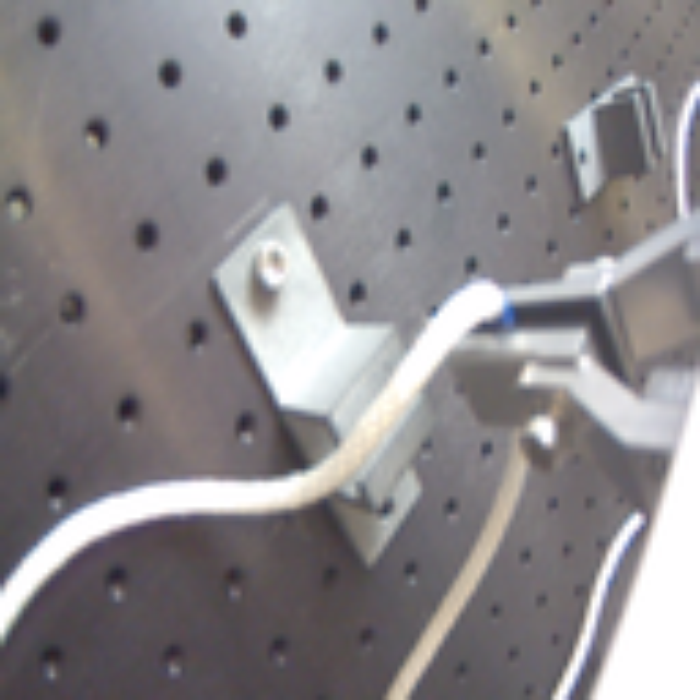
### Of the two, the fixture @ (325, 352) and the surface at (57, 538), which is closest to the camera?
the surface at (57, 538)

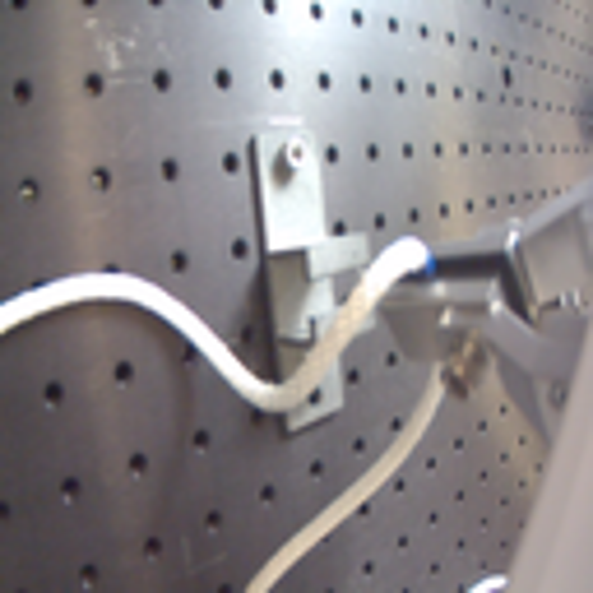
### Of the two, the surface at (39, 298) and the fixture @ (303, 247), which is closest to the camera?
the surface at (39, 298)

